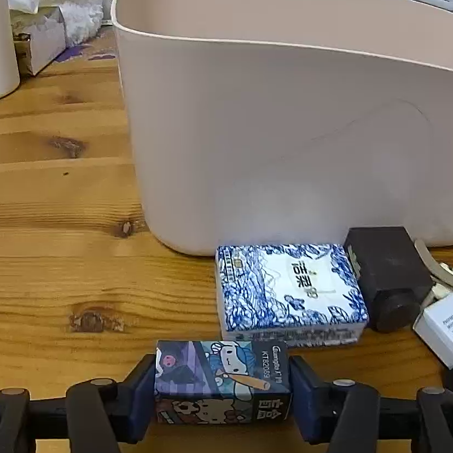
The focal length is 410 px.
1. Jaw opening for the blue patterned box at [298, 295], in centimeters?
Around 6.2 centimeters, I'd say.
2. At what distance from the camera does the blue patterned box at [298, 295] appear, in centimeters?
Close to 16.9 centimeters.
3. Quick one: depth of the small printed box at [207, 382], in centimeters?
Depth: 13.0 centimeters.
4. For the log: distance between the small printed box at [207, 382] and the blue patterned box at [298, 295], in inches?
Roughly 2.3 inches in a straight line.
